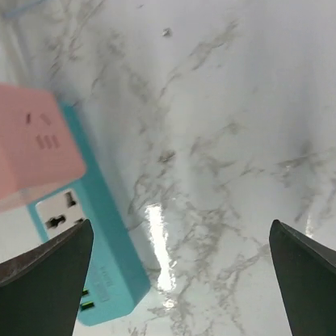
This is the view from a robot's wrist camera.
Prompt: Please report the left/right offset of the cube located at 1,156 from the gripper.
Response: 8.5 cm to the left

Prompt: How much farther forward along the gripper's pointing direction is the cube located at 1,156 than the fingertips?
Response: 2.7 cm

